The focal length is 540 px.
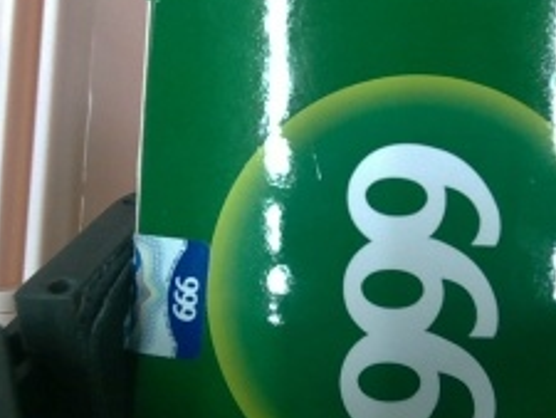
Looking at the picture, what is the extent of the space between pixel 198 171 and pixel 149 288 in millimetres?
18

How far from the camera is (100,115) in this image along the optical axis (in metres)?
0.239

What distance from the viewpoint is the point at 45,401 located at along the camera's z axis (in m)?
0.073

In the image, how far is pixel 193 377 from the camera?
0.077 meters

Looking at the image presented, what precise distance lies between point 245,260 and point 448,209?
0.094ft

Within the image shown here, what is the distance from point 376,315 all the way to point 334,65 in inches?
1.36

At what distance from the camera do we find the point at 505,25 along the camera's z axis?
69mm

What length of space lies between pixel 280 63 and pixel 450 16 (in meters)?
0.024

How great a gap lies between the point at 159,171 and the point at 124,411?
3.4cm

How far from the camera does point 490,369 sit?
71 millimetres

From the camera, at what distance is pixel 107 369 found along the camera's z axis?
7.4cm

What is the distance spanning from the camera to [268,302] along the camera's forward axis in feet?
0.244

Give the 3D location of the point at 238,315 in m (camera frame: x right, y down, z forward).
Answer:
(-0.005, 0.014, 0.075)

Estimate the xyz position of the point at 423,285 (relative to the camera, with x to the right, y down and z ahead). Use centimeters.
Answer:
(2.0, 1.0, 7.1)

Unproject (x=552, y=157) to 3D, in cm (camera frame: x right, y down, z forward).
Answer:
(3.7, -0.7, 6.9)

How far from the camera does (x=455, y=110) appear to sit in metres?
0.070

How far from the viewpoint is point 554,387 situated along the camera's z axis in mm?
70
